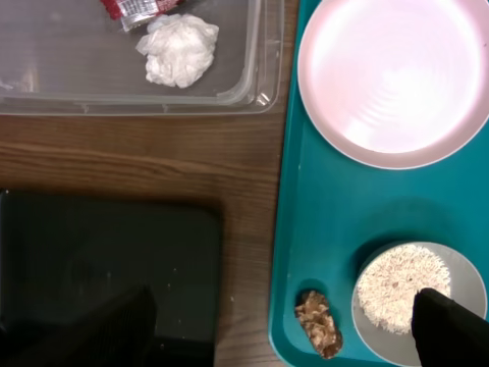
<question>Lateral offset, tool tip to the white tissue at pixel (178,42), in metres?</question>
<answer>Left: 0.095m</answer>
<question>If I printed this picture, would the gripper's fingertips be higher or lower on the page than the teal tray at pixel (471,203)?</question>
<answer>Lower</answer>
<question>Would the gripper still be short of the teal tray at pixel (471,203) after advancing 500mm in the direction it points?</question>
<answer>No</answer>
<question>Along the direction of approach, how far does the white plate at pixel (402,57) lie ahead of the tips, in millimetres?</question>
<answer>Approx. 269mm</answer>
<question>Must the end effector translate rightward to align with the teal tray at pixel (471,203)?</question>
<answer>Yes</answer>
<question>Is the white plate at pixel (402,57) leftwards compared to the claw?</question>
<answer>No</answer>
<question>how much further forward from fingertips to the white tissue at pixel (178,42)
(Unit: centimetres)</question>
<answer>Approx. 24.9cm</answer>
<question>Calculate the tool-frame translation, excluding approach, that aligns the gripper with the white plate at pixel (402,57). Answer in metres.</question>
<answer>Right: 0.114m; up: 0.042m</answer>
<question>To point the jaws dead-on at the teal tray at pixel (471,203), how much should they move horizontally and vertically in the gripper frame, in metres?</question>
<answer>Right: 0.187m; down: 0.090m</answer>
